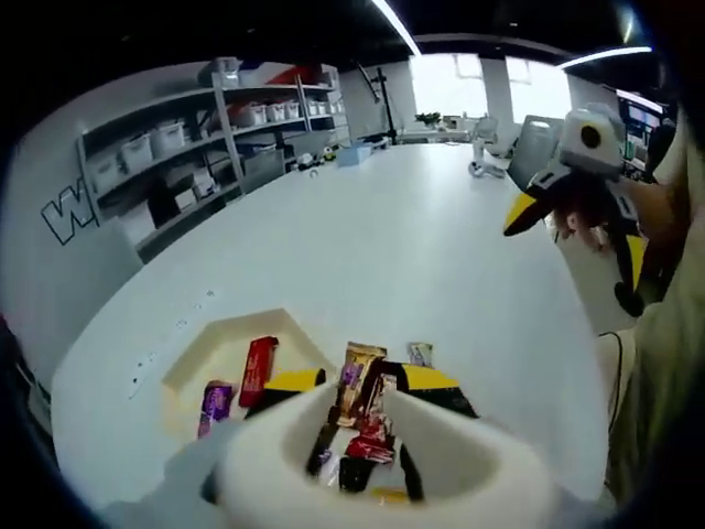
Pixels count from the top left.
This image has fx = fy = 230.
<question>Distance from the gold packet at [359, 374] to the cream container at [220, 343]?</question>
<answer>approx. 19.0cm</answer>
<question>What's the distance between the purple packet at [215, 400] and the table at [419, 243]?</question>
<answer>approx. 37.1cm</answer>
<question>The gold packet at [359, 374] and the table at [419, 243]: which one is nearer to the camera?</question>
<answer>the gold packet</answer>
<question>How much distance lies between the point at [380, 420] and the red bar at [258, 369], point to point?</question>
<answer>approx. 13.1cm</answer>
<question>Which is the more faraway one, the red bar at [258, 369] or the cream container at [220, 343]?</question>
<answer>the cream container</answer>
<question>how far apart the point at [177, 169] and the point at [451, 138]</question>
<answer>approx. 338.3cm</answer>
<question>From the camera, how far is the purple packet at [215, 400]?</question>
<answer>approx. 17.2cm</answer>
